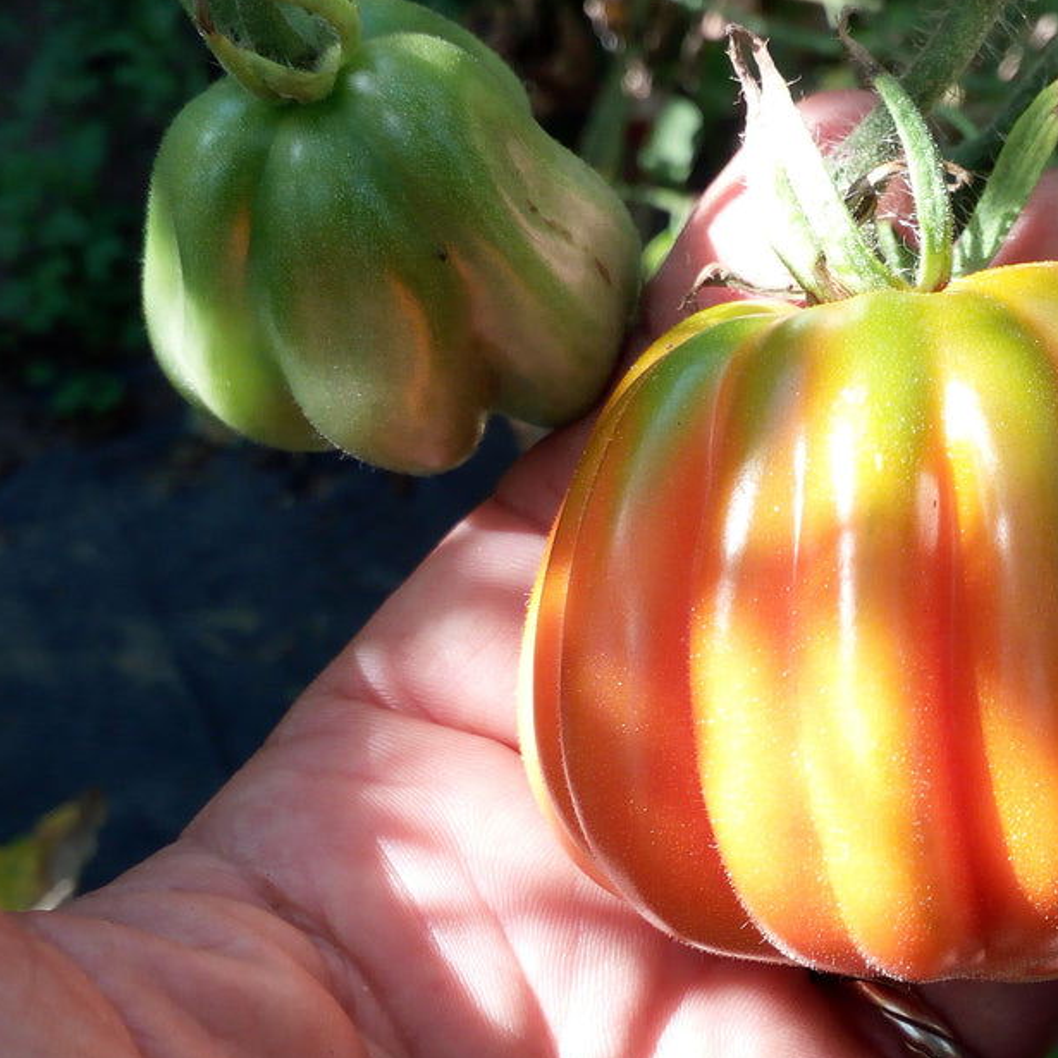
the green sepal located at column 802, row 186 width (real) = 6 mm.
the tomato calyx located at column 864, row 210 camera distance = 275 mm.
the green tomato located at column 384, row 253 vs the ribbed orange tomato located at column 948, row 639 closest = The ribbed orange tomato.
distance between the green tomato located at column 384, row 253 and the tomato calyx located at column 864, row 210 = 50 mm.
